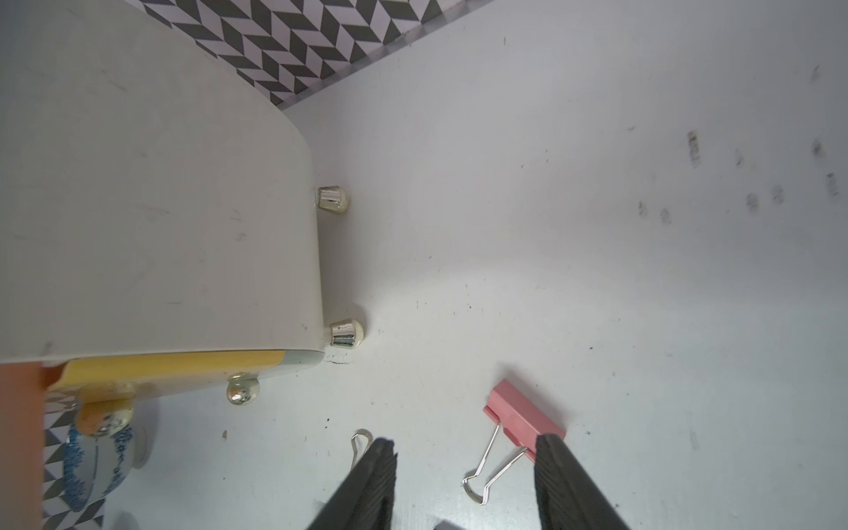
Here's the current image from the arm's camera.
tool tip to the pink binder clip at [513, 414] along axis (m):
0.071
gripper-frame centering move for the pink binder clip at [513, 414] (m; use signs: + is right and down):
(0.042, 0.071)
